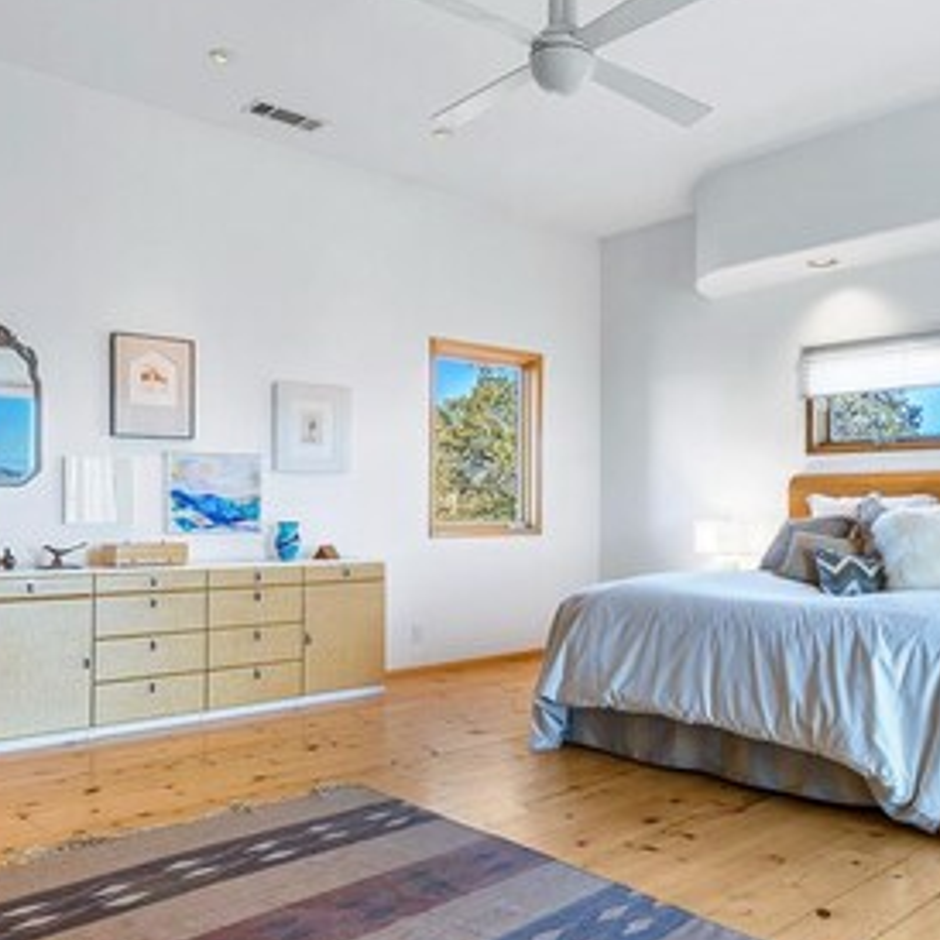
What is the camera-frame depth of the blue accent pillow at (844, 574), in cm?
386.0
